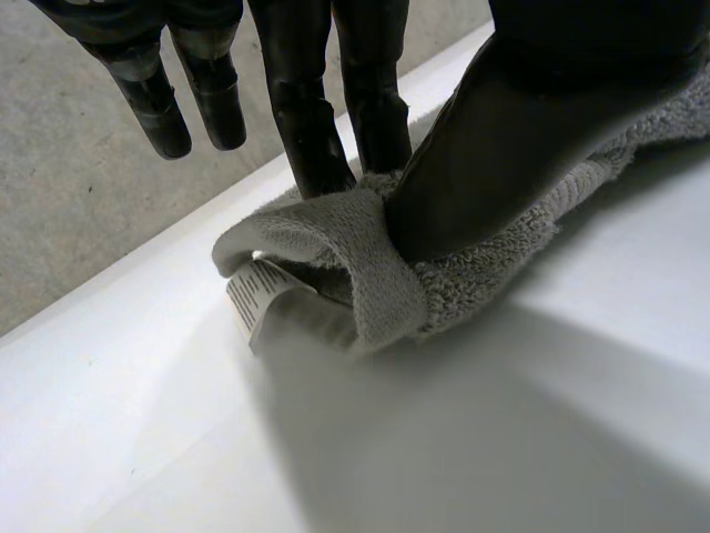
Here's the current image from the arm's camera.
The surface at (24, 313) lies at roughly 0.594 metres from the camera.
The distance between the lens and the surface at (42, 147) is 0.561 metres.
Measured from the camera, the surface at (70, 61) is 0.553 metres away.
The surface at (68, 82) is at a depth of 0.558 metres.
The camera is separated from the surface at (422, 58) by 0.768 metres.
From where the picture was taken, the surface at (92, 64) is about 0.564 metres away.
In camera coordinates, the surface at (186, 107) has a depth of 0.622 metres.
